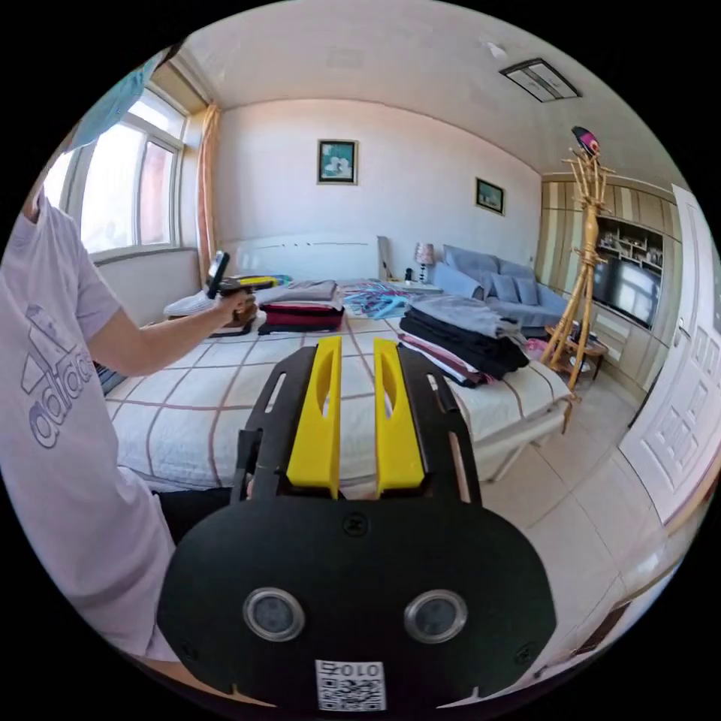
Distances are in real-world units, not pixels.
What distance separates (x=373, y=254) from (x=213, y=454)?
2.411m

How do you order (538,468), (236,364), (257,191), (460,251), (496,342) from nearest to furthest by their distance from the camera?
(496,342) < (236,364) < (538,468) < (257,191) < (460,251)

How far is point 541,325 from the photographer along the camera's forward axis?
207.3 centimetres

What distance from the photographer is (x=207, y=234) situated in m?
1.488

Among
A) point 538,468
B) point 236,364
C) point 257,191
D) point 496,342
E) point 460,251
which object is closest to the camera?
point 496,342

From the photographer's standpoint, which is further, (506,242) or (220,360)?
(506,242)

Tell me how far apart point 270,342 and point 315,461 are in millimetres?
717

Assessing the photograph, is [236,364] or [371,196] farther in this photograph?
[371,196]

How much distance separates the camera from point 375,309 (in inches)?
40.96

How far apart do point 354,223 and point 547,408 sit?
240.7 cm

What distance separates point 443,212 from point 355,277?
4.666 ft

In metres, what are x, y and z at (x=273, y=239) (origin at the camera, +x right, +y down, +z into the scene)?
(-0.959, -1.411, 1.930)

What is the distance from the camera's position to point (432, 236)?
7.249ft

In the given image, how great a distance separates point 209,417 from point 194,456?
0.285 feet

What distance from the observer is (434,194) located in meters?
1.963

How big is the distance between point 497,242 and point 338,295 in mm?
3032

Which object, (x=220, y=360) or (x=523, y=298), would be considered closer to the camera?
(x=220, y=360)

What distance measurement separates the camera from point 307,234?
1.986 meters

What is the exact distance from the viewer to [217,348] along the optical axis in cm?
65.5

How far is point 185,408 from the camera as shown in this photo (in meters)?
0.379

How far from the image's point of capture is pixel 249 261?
6.478 ft

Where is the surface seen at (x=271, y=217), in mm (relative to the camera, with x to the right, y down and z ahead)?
(-969, -1635, 1816)

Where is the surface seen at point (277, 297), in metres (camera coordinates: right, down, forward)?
(-0.311, -0.264, 0.723)
